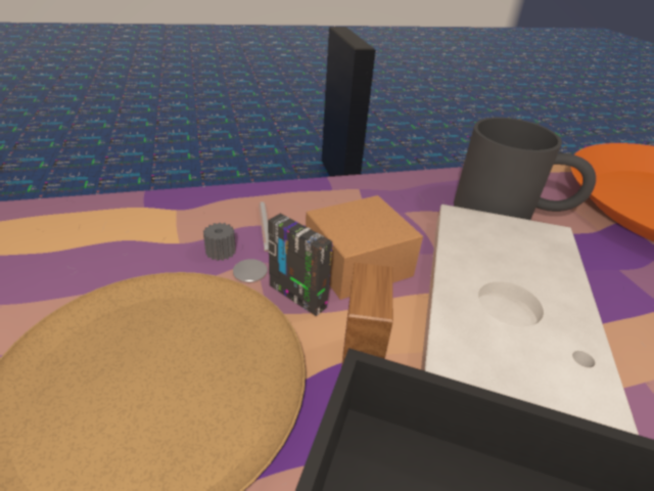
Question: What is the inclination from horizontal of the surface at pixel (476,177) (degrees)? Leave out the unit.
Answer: 90

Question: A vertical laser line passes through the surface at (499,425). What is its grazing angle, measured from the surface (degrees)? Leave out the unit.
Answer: 0

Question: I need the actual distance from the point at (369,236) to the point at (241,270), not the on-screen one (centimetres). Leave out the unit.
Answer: 9.7

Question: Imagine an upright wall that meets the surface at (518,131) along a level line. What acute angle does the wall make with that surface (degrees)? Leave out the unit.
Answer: 0

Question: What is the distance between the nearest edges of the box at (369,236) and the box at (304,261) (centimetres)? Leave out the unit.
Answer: 1.2

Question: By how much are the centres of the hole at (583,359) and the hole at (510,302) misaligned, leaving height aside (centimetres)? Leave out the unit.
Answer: 5.2

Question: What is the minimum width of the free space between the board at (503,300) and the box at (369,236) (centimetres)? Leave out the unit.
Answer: 1.3

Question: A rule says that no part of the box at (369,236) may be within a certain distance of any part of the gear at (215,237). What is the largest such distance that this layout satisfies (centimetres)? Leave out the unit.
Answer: 5.3

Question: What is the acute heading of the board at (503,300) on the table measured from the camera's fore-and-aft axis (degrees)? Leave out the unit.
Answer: 12

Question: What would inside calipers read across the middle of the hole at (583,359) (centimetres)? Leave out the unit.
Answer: 1.2

